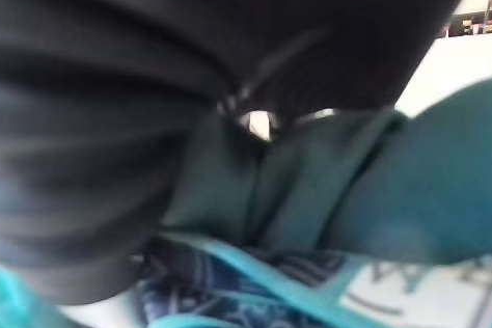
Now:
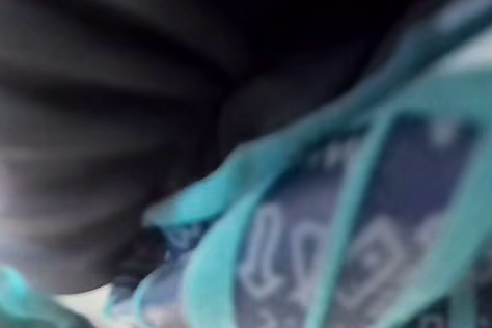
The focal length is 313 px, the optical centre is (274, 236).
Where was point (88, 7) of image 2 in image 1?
on the gripper
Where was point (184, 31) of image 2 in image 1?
on the gripper
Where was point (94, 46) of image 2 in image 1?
on the gripper
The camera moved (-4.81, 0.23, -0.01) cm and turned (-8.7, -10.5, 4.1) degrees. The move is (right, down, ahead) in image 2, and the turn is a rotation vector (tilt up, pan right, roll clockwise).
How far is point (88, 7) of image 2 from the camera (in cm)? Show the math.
Same point in image 1: it moves with the camera, so can't triangulate
Estimated depth ≈ 4.0 cm
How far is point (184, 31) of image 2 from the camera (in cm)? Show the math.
Same point in image 1: it moves with the camera, so can't triangulate
Estimated depth ≈ 4.8 cm
